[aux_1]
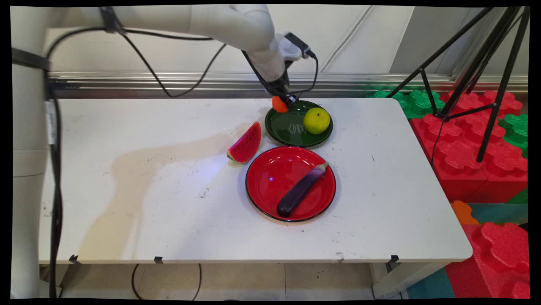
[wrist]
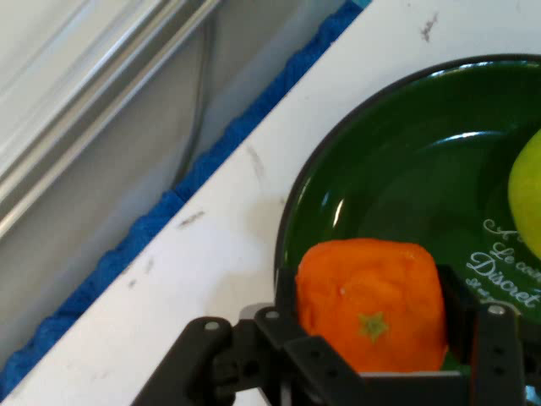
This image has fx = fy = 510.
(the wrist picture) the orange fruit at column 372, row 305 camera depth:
0.15m
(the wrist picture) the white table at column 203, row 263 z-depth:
0.31m
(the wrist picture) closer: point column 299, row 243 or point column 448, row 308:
Point column 448, row 308
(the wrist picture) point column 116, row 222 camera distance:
0.67m
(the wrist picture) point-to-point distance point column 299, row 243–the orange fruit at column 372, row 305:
0.13m
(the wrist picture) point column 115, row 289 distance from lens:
0.32m
